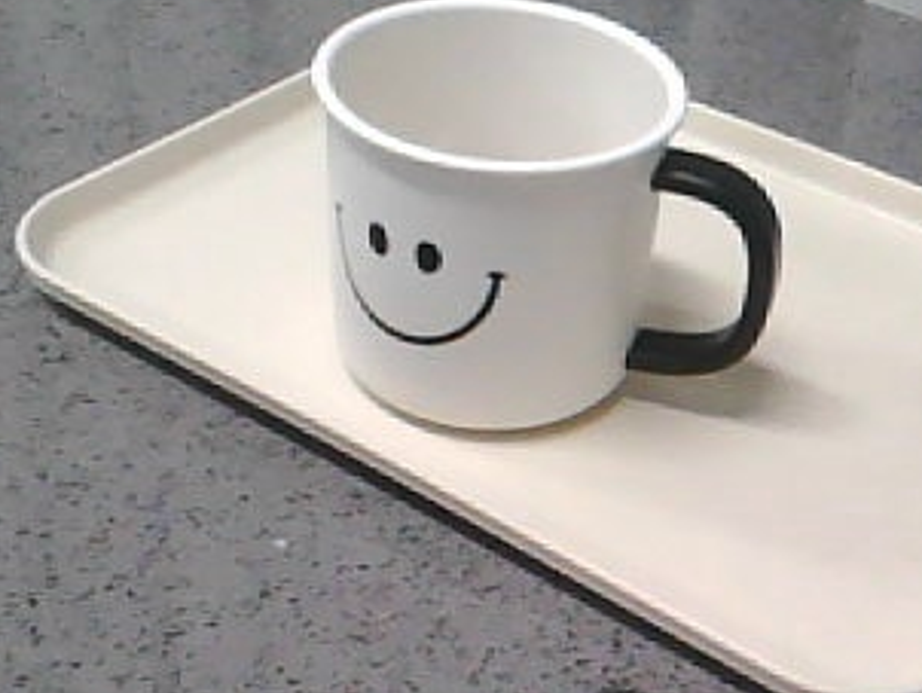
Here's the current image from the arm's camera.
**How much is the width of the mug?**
around 10.8 cm

